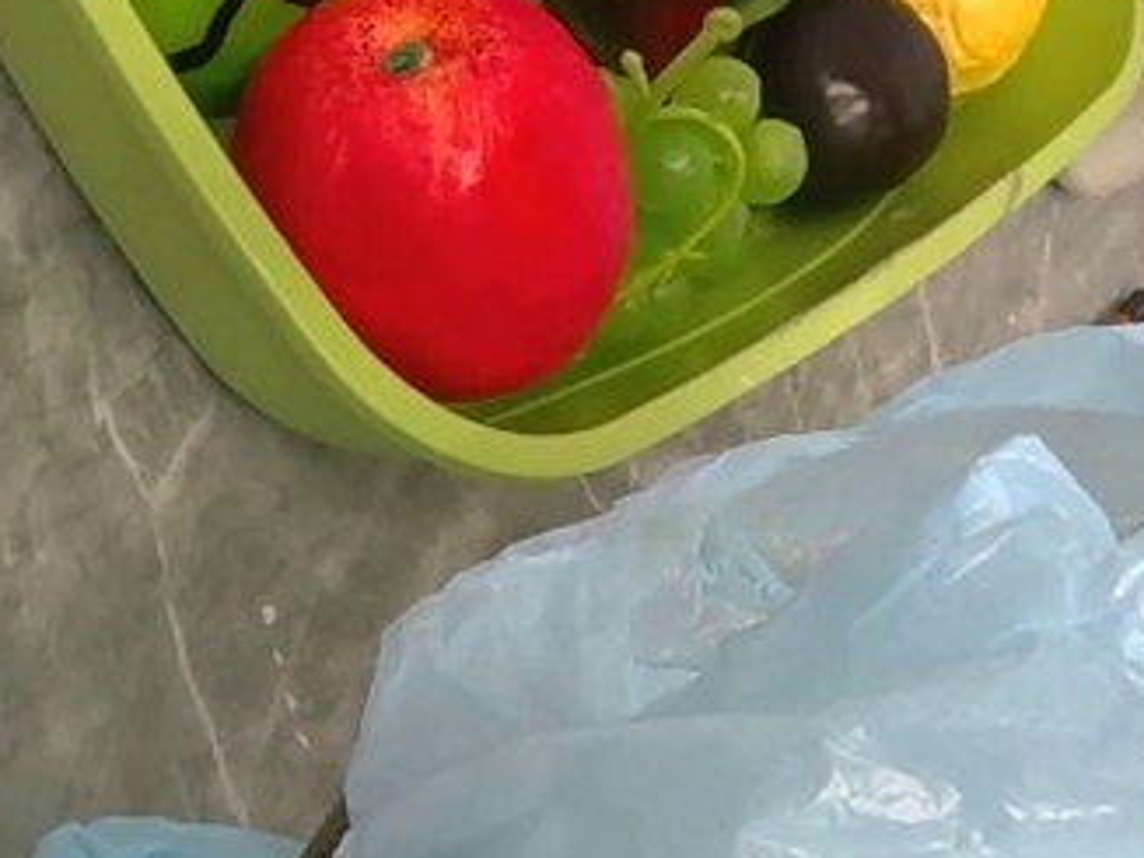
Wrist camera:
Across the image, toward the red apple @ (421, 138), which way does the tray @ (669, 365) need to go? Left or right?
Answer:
left
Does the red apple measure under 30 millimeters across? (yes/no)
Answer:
no
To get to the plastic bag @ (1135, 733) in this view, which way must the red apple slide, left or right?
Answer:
right
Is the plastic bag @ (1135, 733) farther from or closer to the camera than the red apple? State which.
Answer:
closer
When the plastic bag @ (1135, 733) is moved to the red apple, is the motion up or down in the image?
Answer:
up
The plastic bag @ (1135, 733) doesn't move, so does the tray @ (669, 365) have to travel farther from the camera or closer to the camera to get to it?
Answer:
closer
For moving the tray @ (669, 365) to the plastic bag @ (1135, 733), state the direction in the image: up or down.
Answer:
down
